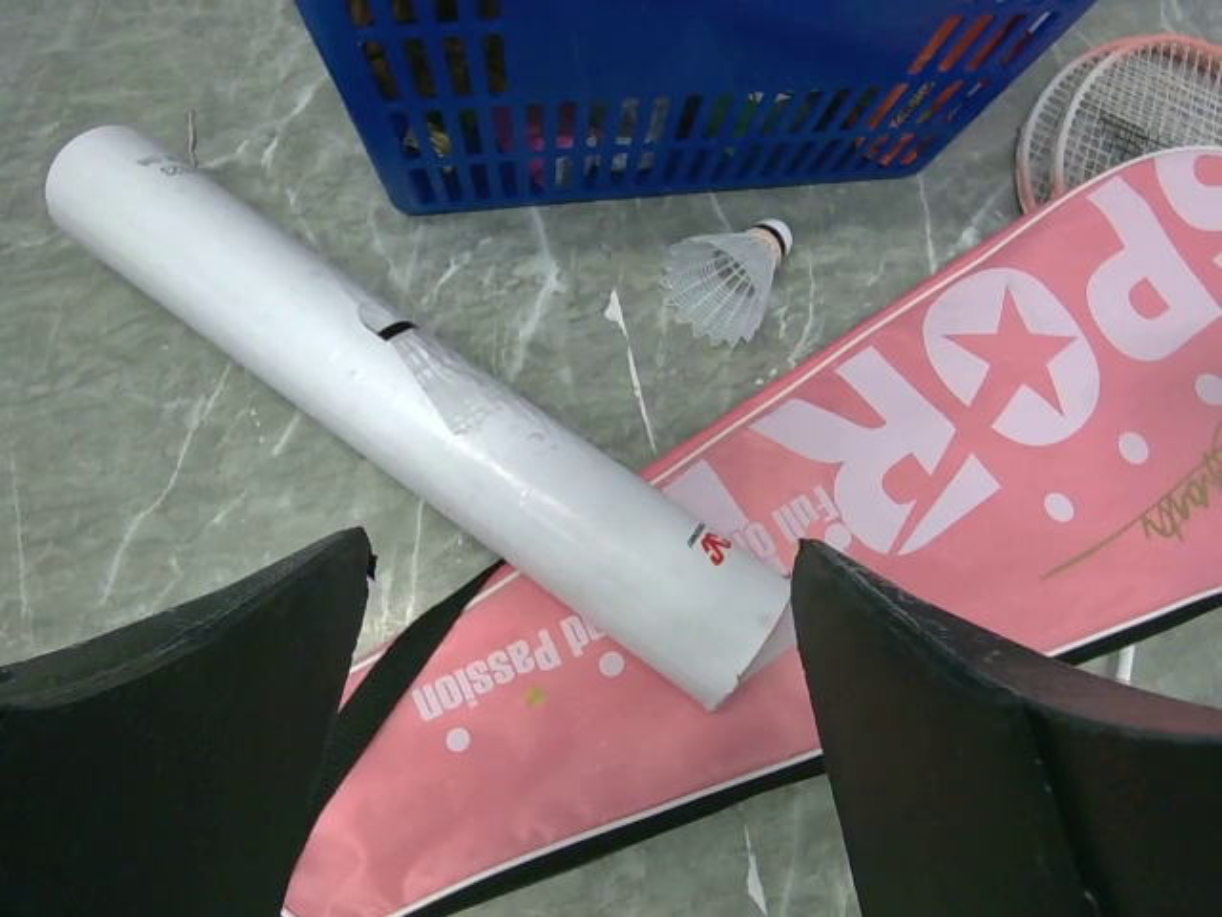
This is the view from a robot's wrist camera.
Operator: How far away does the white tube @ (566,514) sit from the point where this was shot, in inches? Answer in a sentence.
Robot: Measured from the camera, the white tube @ (566,514) is 12.2 in away.
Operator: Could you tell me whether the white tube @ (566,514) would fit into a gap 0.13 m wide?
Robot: yep
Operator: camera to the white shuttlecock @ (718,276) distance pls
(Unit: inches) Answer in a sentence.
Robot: Relative to the camera, the white shuttlecock @ (718,276) sits at a depth of 17.1 in.
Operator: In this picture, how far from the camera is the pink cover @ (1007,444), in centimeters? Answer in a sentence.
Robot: The camera is separated from the pink cover @ (1007,444) by 38.7 cm.
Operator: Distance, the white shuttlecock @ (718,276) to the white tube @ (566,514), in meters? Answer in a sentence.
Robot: The vector from the white shuttlecock @ (718,276) to the white tube @ (566,514) has a length of 0.197 m.
